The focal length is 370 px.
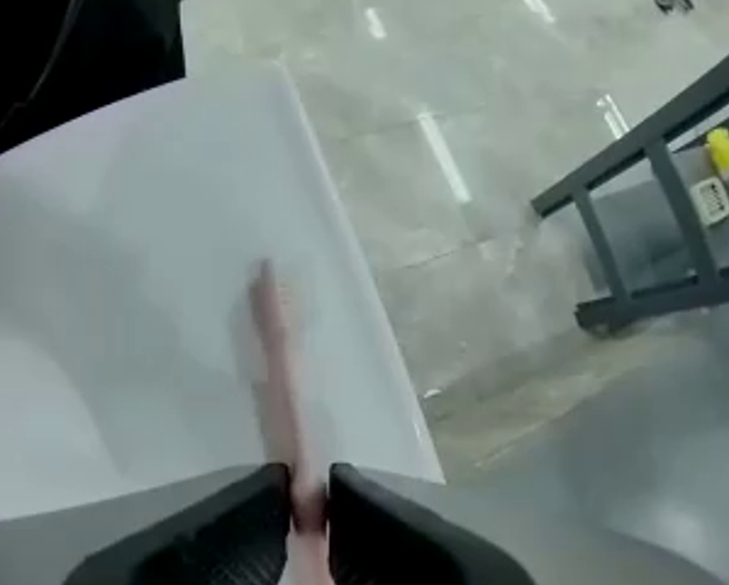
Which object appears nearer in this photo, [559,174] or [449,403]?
[449,403]

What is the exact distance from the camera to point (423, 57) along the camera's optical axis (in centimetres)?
113.4

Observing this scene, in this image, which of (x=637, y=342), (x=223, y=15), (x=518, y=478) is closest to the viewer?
(x=518, y=478)

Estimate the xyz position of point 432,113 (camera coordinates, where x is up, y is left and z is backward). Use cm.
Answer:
(55.7, -22.3, -109.2)

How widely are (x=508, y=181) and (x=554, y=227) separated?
19.9 centimetres

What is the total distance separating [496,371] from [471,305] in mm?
185

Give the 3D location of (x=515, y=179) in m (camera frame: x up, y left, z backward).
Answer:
(0.345, -0.472, -1.095)

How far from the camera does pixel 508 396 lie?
0.94 meters

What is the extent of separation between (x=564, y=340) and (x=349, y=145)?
827 mm

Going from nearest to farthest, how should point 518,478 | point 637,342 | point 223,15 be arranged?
1. point 518,478
2. point 637,342
3. point 223,15

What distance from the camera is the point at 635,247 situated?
36.49 inches

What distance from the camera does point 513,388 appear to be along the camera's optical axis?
96.1cm

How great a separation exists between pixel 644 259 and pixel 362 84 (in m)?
0.97

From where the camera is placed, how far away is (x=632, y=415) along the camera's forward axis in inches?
29.10

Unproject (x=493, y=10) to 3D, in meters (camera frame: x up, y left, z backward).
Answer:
(1.118, -0.551, -1.254)

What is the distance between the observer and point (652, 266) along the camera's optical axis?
922 millimetres

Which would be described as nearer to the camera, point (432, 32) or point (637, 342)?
point (637, 342)

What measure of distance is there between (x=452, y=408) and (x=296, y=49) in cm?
118.0

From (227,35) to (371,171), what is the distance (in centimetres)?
70.3

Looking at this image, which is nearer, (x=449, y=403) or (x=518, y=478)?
(x=518, y=478)

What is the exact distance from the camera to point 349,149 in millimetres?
1020

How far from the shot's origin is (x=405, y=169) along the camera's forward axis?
40.84 inches

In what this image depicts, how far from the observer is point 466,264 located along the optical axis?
101.0cm
